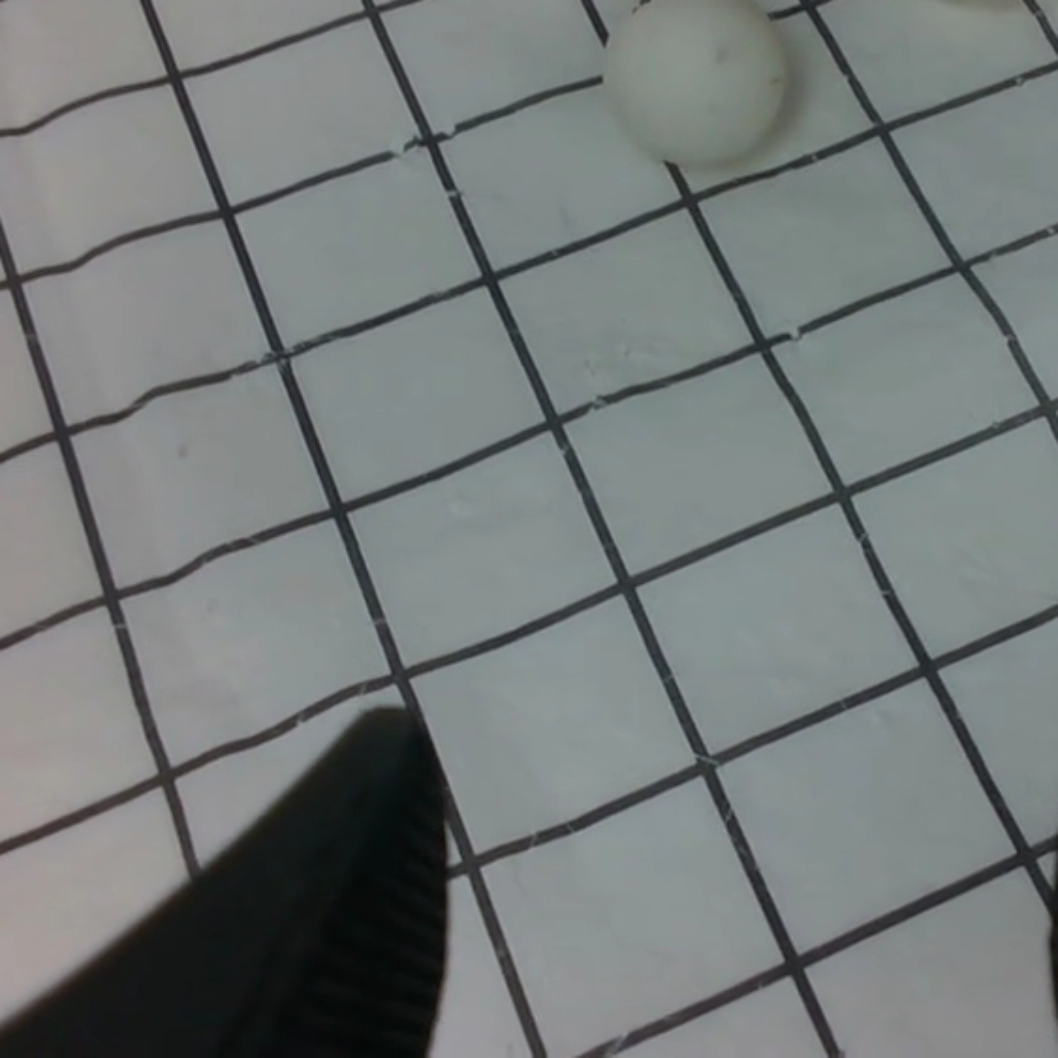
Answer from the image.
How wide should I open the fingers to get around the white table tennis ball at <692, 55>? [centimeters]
3.8 cm
